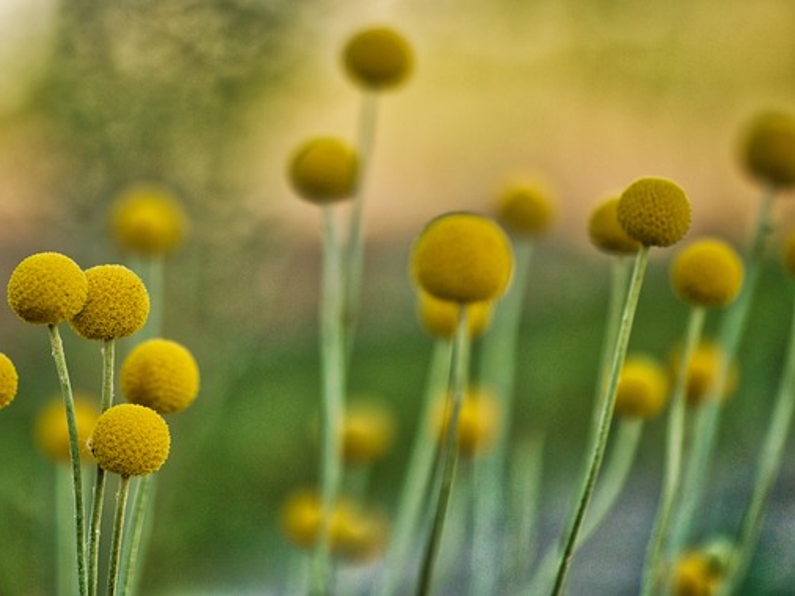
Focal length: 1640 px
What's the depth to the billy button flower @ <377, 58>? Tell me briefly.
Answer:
65.0 cm.
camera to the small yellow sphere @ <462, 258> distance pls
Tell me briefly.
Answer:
About 46.1 cm from the camera.
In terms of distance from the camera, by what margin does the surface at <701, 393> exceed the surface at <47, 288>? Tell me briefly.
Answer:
About 21.5 cm further away.
